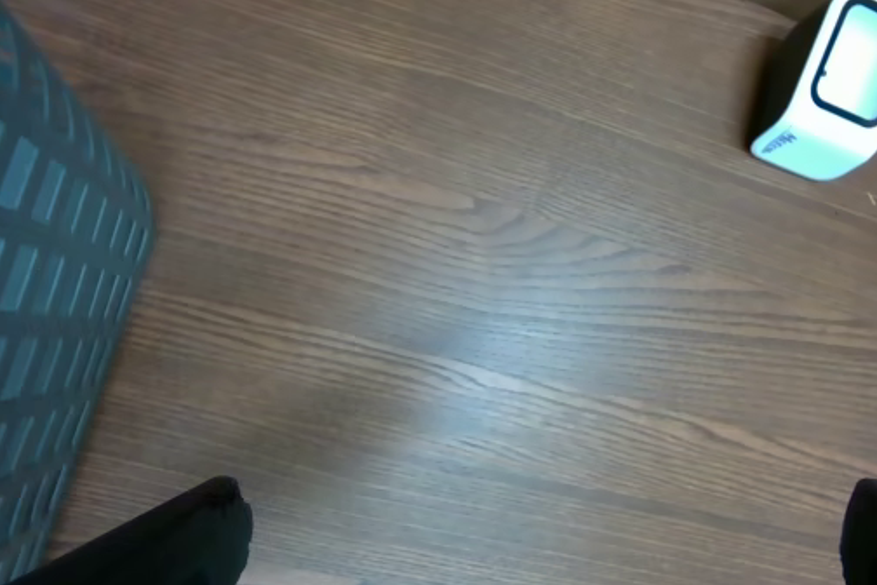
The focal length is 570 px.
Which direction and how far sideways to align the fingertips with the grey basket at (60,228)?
Roughly 19.6 centimetres to the left for the grey basket.
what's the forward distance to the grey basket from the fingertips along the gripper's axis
15.6 centimetres.
